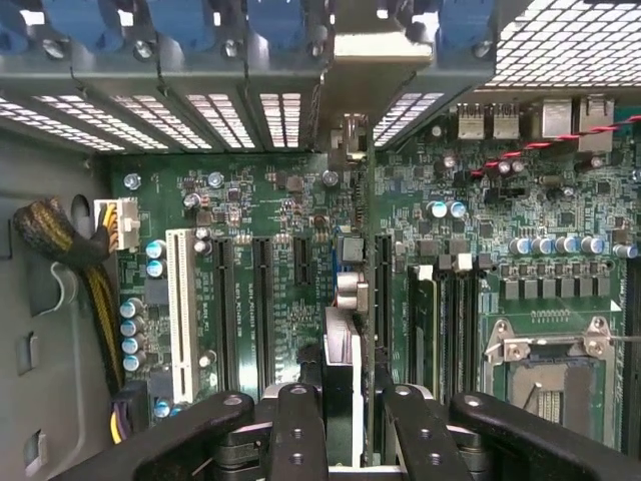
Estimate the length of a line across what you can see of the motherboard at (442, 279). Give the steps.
Physical size ~ 27.4 cm
Edges: (118, 262), (625, 289)
Size in the image = sqrt((625 - 118)**2 + (289 - 262)**2) = 508 px
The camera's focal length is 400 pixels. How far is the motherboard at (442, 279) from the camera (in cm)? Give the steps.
Distance from the camera = focal length * physical size / size in the image = 400 * 27.4 / 508 = 21.6 cm
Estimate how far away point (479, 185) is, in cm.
20.8
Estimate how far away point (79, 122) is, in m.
0.133
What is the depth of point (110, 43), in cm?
8.8
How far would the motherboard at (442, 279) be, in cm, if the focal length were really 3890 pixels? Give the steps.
Distance from the camera = focal length * physical size / size in the image = 3890 * 27.4 / 508 = 209.8 cm
